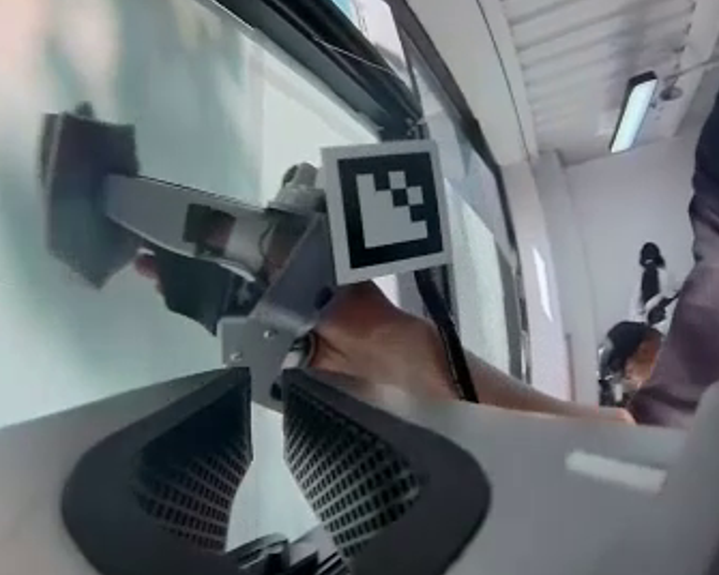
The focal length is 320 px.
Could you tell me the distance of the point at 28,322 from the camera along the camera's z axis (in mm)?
157

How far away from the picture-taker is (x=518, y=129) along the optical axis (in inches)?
97.05

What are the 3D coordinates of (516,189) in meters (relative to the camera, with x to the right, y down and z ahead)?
(1.503, -0.842, 2.981)

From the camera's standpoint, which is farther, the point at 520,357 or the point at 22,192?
the point at 520,357

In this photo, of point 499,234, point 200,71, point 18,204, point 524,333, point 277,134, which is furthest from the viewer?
point 524,333

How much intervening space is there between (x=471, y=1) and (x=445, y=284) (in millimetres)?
1464

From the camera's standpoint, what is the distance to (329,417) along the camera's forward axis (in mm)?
94

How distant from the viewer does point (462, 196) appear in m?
1.631

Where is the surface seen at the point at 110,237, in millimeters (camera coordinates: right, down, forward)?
(-138, -23, 146)

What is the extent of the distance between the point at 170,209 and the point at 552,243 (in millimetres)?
3498

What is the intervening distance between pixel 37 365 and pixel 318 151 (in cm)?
47.4

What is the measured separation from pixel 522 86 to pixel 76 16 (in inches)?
98.60

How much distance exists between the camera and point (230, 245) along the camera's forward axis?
0.153 meters

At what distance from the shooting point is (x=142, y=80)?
228 mm

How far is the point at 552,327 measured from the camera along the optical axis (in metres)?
2.843

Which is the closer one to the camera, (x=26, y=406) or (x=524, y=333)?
(x=26, y=406)

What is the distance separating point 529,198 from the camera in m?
2.968

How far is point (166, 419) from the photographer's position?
0.071 meters

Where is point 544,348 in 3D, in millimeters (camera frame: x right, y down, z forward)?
(1577, 557, 2823)

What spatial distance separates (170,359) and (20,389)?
0.129 m

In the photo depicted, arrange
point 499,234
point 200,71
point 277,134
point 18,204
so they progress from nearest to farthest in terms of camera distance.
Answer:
1. point 18,204
2. point 200,71
3. point 277,134
4. point 499,234

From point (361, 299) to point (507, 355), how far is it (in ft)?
7.038

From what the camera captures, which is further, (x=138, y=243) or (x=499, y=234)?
(x=499, y=234)
